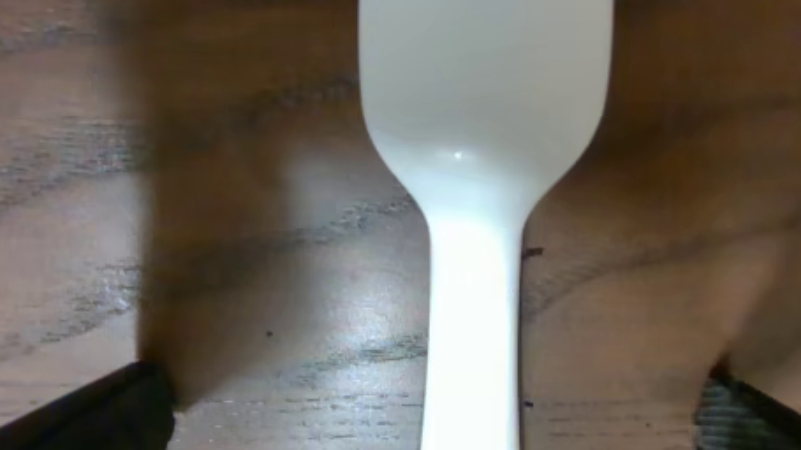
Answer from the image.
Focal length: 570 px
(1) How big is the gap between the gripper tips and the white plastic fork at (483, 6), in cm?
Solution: ~6.7 centimetres.
